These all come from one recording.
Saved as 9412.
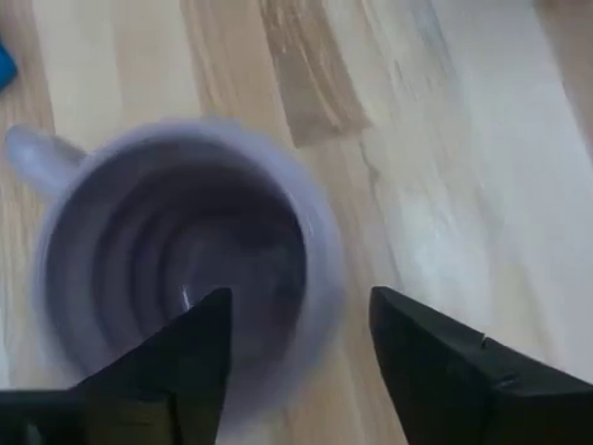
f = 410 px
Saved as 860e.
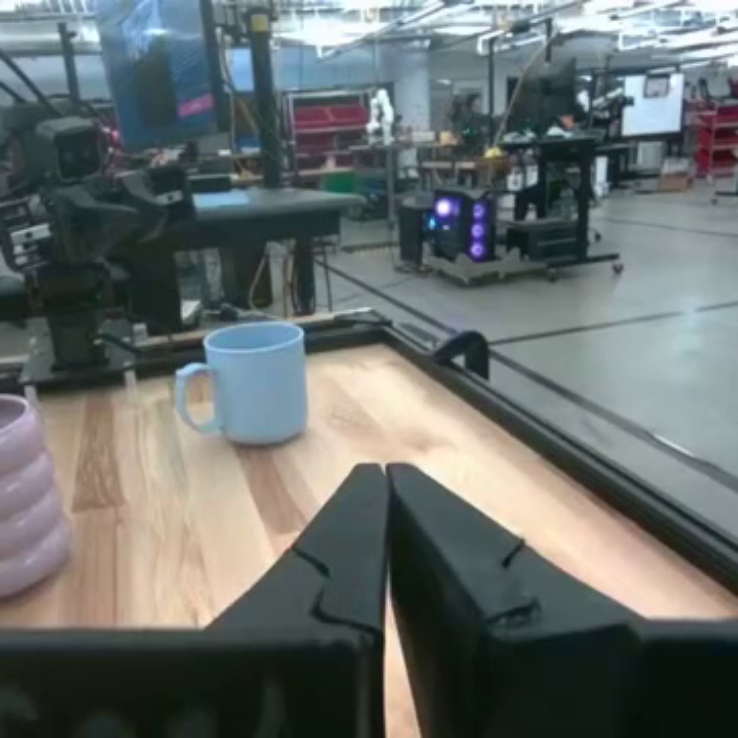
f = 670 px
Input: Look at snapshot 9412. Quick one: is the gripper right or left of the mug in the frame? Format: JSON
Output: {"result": "right"}
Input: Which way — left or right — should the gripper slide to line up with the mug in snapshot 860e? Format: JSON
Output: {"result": "left"}
